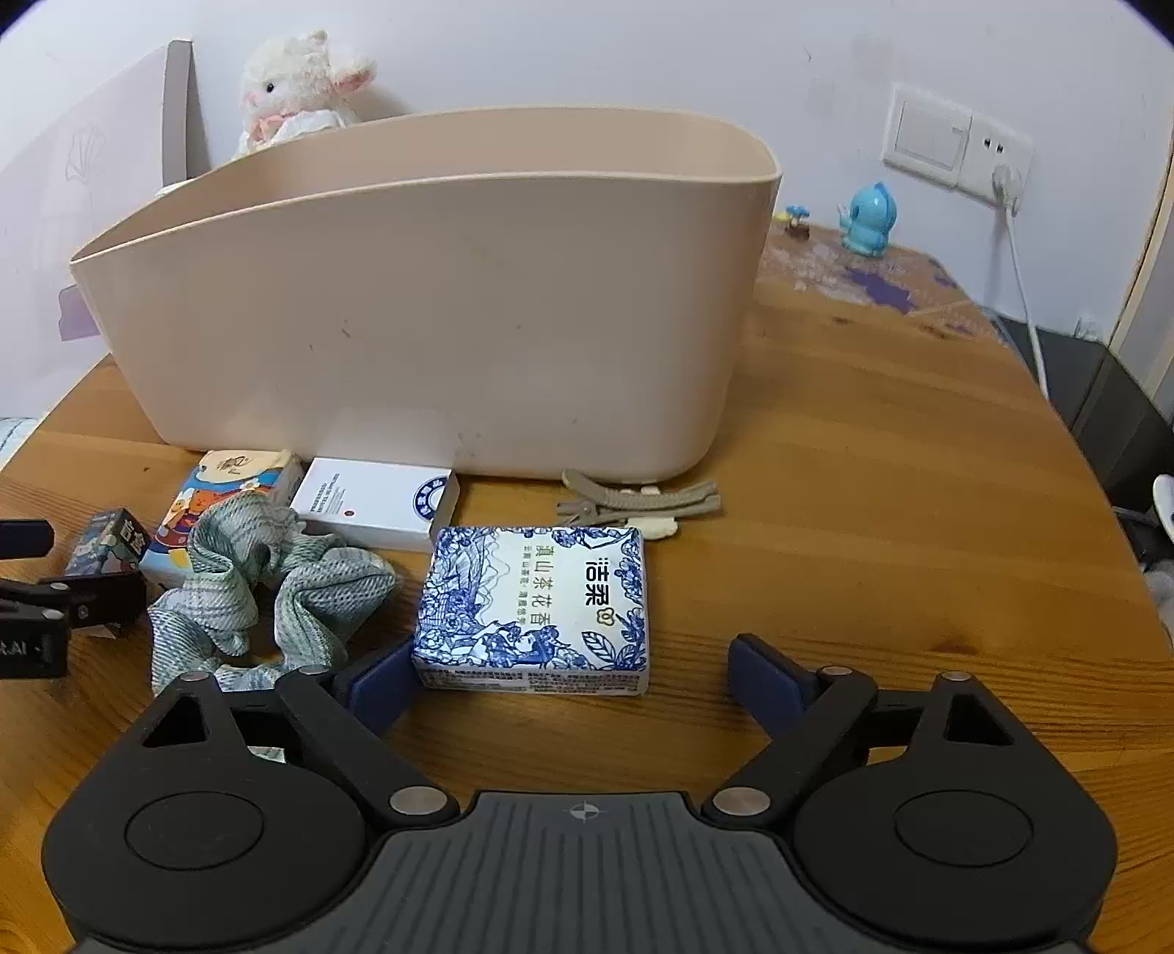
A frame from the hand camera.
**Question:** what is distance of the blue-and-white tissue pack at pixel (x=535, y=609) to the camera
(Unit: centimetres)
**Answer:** 14.7

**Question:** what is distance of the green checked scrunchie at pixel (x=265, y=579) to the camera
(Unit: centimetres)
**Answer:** 14.6

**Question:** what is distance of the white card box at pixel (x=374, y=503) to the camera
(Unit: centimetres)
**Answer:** 18.3

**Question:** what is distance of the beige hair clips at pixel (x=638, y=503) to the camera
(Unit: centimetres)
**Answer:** 19.3

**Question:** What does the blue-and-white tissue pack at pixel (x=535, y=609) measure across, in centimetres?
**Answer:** 6.4

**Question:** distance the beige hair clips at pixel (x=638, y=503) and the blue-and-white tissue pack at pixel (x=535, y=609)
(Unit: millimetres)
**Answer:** 63

